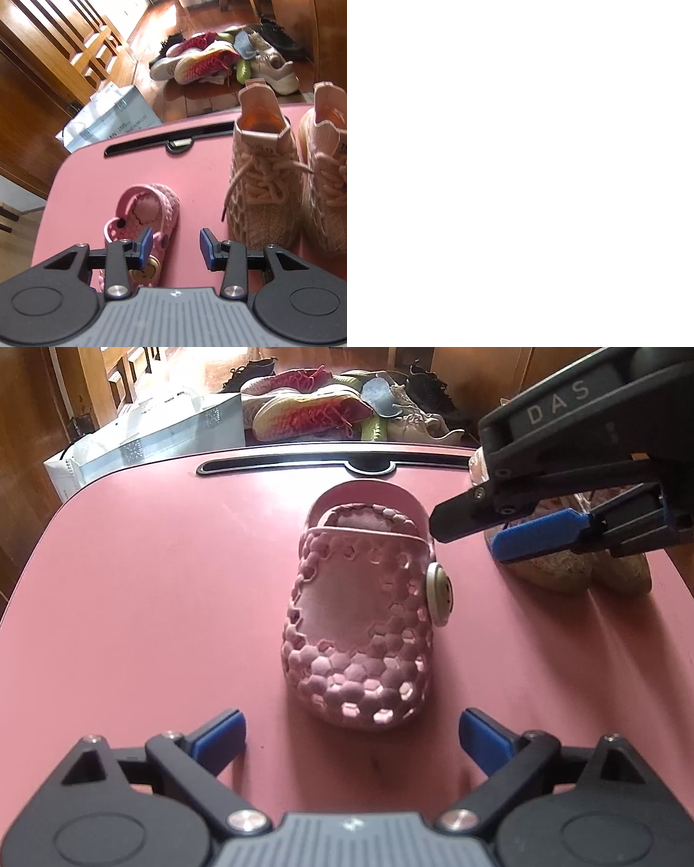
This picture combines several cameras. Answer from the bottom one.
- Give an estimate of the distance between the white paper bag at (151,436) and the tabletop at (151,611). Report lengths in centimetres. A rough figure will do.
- 25 centimetres.
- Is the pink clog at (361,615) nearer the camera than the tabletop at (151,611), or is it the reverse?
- The pink clog.
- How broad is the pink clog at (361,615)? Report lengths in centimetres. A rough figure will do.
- 7 centimetres.
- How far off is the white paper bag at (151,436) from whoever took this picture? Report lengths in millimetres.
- 307 millimetres.
